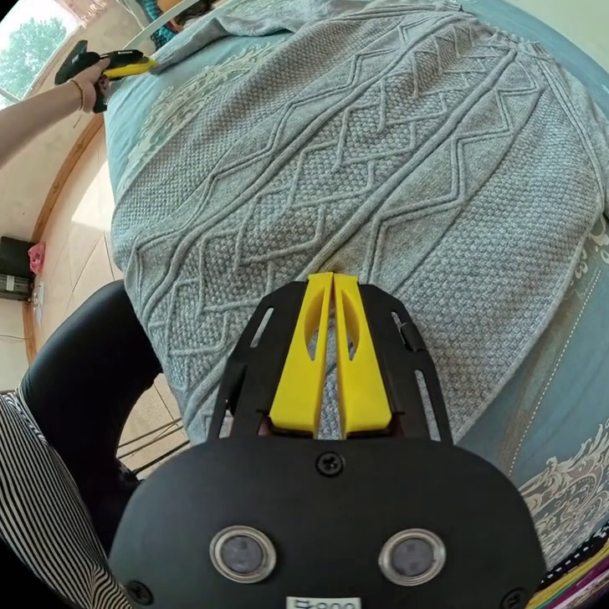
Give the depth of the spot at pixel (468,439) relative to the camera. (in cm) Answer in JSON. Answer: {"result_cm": 15.2}
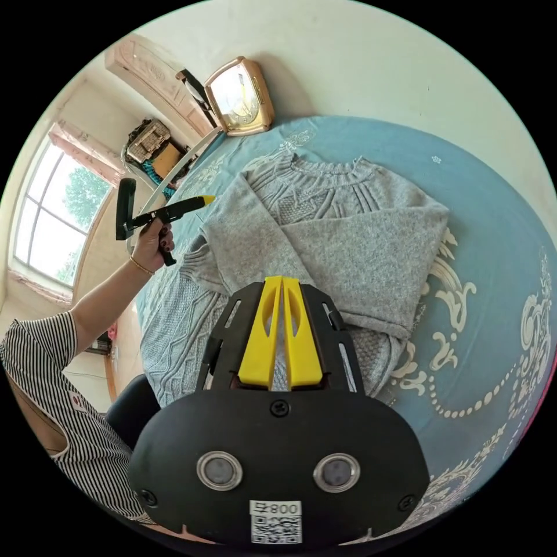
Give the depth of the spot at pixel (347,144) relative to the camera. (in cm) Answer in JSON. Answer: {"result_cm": 29.2}
